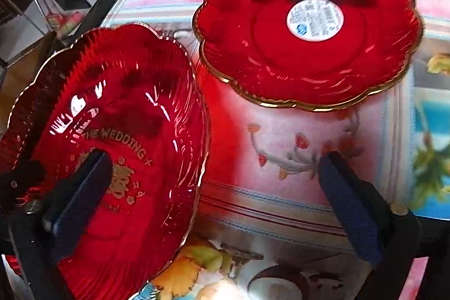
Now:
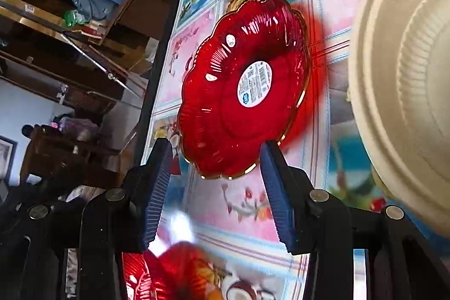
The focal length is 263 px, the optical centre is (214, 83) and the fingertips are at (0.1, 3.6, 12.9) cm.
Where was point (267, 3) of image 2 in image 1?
out of view
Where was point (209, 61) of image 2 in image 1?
out of view
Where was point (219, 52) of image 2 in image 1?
out of view
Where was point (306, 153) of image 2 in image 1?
[388, 109]
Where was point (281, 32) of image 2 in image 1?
out of view
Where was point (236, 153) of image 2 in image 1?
[287, 85]
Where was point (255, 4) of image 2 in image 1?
out of view
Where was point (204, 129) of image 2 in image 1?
[235, 42]
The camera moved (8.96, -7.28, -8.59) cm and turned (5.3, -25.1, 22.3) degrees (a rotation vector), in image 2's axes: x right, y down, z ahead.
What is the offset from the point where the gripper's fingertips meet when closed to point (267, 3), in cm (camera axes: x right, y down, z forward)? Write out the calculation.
Same point in image 1: out of view, so can't triangulate
Depth by eye ~ 21.1 cm
Right of the camera ~ 4.4 cm
Down from the camera ~ -6.7 cm
Offset = (right, down, depth) - fingertips = (4.4, -6.7, 21.1) - (0.1, 3.6, 12.9) = (4.3, -10.3, 8.2) cm
Between the fingers? no
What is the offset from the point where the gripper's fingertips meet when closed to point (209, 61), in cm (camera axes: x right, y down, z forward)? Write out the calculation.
Same point in image 1: out of view, so can't triangulate
Depth by eye ~ 26.8 cm
Right of the camera = (x - centre x) * depth / focal length = (209 - 214) * 26.8 / 263 = -0.5 cm
Down from the camera = (y - centre y) * depth / focal length = (61 - 83) * 26.8 / 263 = -2.2 cm
Offset = (right, down, depth) - fingertips = (-0.5, -2.2, 26.8) - (0.1, 3.6, 12.9) = (-0.6, -5.8, 13.9) cm
Between the fingers? no
